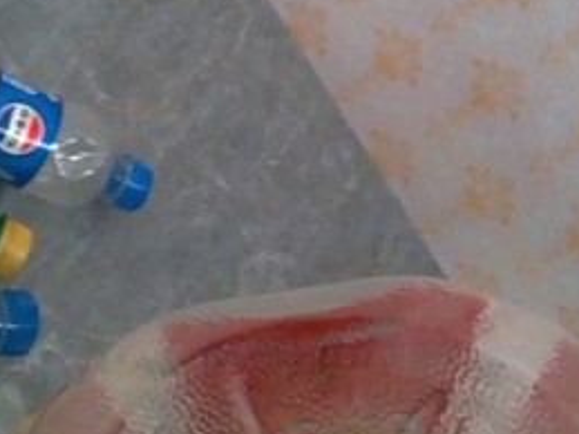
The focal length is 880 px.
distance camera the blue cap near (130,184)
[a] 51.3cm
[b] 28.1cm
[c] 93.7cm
[a] 51.3cm
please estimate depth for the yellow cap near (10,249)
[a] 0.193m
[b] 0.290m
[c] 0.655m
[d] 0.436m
[d] 0.436m
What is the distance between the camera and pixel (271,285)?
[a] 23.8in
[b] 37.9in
[a] 23.8in
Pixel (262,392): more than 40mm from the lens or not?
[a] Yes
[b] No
[a] Yes
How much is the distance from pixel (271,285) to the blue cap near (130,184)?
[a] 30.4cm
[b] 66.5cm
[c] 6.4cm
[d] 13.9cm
[d] 13.9cm
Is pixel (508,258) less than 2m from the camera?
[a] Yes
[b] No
[a] Yes
